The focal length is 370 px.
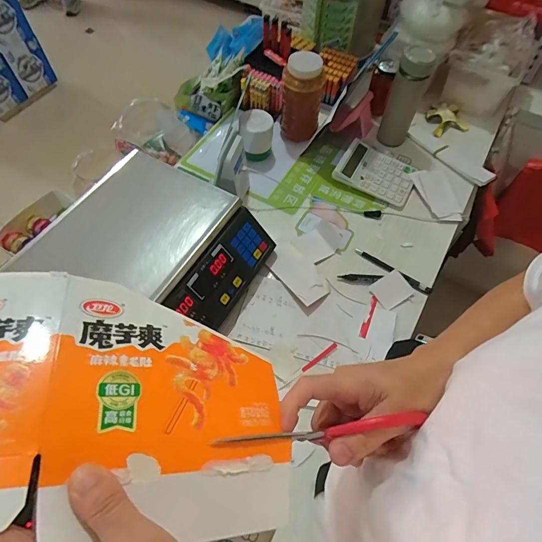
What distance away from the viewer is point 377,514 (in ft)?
0.869

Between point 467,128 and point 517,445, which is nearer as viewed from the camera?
point 517,445

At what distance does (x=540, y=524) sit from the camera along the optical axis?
175mm

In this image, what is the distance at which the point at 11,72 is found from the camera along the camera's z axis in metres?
1.923

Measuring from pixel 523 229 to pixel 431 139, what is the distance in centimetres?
54.0

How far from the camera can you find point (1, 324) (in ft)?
0.783

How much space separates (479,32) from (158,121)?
0.790m

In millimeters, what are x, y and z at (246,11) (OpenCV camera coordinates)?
(-153, -1641, 2351)

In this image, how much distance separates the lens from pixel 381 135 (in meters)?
0.870

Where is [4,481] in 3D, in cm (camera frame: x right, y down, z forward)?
(-13.5, 10.6, 18.8)

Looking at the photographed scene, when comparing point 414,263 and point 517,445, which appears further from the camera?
point 414,263

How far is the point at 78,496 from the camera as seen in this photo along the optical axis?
197 mm

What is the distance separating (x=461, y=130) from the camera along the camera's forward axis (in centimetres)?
90.3

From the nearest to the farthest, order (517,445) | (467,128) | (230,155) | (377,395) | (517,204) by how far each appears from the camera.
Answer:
(517,445)
(377,395)
(230,155)
(467,128)
(517,204)

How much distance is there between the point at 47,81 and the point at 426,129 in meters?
2.137

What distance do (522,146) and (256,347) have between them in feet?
3.009

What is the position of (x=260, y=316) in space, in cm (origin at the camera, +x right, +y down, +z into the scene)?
(-1.9, 8.0, 65.0)

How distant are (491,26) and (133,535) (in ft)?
3.904

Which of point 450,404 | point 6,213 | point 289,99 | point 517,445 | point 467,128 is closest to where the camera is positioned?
point 517,445

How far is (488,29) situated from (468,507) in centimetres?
107.5

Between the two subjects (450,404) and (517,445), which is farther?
(450,404)

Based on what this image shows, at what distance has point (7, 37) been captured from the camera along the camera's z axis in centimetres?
180.1

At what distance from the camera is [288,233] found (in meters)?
0.736
